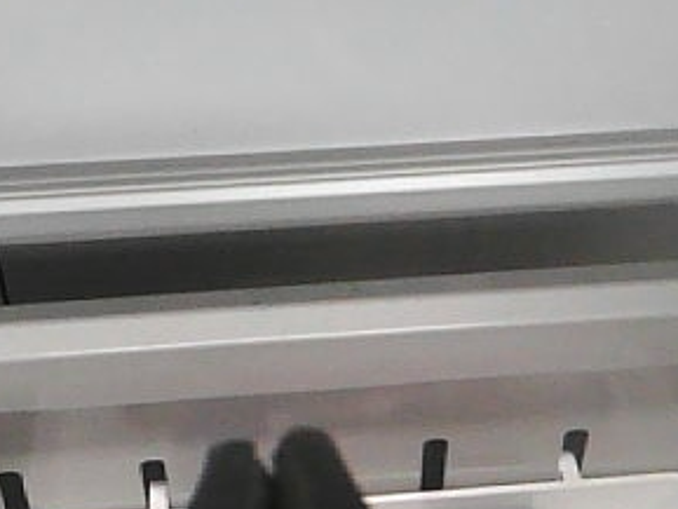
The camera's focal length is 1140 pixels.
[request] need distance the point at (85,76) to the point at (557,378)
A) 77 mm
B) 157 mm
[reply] B
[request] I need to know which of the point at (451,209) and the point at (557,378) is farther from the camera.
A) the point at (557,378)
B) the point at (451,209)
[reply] A
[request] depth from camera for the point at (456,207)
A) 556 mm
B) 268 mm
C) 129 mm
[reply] B
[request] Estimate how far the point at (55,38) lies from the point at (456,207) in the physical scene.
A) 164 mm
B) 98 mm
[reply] B
